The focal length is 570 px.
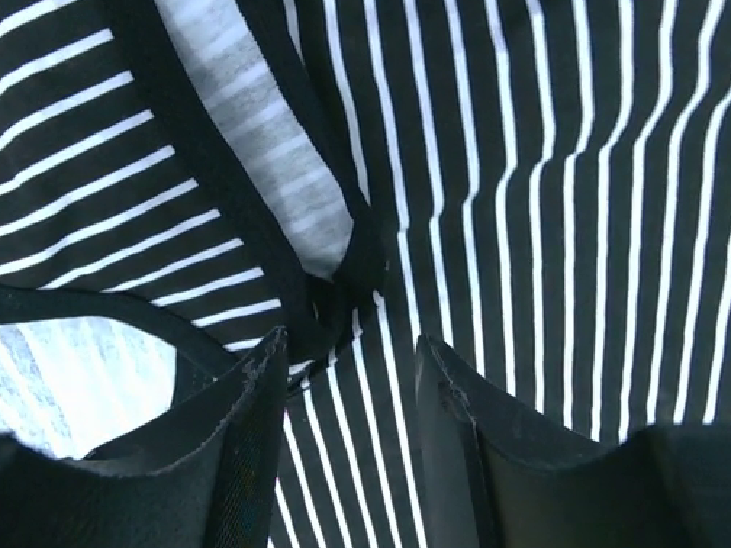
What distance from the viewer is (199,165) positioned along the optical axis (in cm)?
15.6

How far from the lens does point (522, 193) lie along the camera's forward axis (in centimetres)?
15.8

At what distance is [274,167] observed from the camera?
0.509ft

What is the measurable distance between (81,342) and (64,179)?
5.5 centimetres

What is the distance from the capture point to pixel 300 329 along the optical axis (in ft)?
0.576

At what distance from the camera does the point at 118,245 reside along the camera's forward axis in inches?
6.57

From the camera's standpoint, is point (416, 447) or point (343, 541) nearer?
point (416, 447)

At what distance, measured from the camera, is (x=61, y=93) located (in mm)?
147

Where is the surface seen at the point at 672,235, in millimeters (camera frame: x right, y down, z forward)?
(89, -11, 163)

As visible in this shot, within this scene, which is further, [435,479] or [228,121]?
[228,121]

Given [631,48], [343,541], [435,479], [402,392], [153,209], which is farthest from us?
[343,541]

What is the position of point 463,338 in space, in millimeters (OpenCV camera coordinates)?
(31, 20, 180)

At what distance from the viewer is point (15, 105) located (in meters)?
0.149

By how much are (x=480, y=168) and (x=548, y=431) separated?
0.296 feet

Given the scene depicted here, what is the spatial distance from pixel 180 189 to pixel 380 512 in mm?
139

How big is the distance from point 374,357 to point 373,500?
0.213 ft

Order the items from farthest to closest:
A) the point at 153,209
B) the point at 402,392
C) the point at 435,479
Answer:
the point at 402,392
the point at 153,209
the point at 435,479

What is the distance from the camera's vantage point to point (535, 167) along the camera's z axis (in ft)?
0.509

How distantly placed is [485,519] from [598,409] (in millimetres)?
140

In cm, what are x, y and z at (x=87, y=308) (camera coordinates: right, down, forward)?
(-8.6, 1.1, 17.7)

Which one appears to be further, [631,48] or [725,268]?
[725,268]

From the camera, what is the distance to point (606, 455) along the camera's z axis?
41mm

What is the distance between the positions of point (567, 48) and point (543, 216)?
0.045 meters
